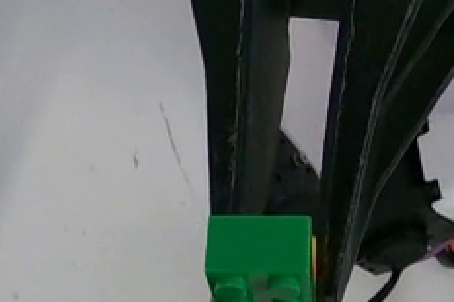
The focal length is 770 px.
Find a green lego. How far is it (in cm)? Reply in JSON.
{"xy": [260, 260], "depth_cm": 11.3}
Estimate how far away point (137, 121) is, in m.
0.490
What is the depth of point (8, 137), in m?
0.394
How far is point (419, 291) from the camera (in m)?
0.844
